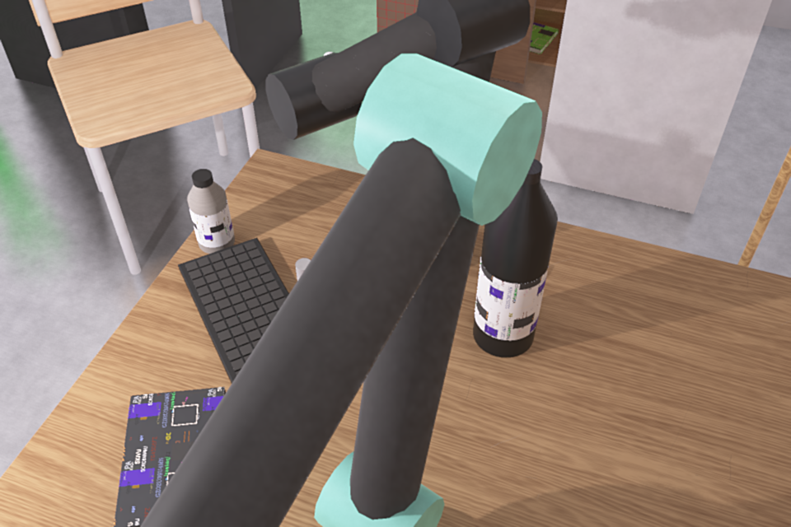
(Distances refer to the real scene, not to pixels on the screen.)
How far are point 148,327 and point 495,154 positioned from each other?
0.779 meters

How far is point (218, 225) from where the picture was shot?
48.40 inches

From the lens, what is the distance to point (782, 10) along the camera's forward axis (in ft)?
9.919

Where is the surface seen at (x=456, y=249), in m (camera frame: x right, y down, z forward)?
(0.046, -0.010, 0.605)

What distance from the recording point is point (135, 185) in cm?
243.5

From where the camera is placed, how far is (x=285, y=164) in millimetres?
1422

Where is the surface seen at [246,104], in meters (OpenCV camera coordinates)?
(-0.366, -0.393, 1.978)

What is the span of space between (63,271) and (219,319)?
1225mm

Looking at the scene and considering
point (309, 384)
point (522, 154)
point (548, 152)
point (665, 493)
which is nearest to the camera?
point (309, 384)

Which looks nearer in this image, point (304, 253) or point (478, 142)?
point (478, 142)

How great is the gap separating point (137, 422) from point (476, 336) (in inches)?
18.43

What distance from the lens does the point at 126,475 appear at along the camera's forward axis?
3.163 feet

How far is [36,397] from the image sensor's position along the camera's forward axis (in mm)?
1907

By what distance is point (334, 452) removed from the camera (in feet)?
3.362

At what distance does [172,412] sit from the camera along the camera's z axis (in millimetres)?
1026

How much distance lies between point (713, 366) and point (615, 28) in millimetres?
1184

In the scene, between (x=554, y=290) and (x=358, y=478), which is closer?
(x=358, y=478)
